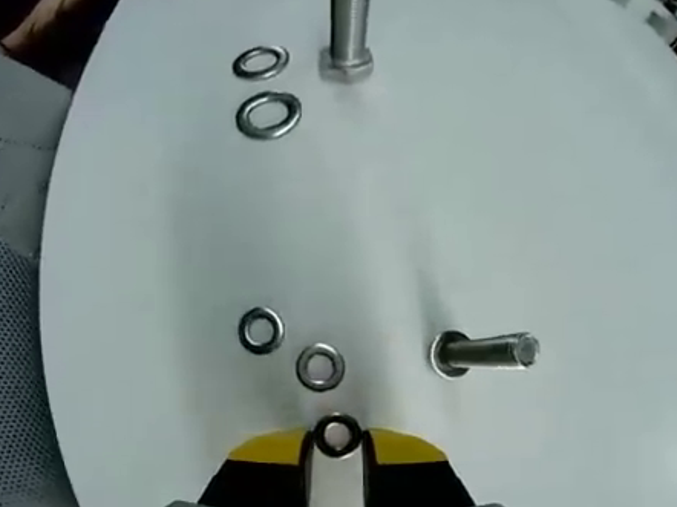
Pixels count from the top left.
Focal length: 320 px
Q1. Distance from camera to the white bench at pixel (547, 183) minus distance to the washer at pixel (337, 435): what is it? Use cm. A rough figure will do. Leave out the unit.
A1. 4

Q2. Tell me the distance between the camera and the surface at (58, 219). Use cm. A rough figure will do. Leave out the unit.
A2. 15

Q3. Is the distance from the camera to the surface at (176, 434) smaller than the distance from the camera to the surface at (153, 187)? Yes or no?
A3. yes

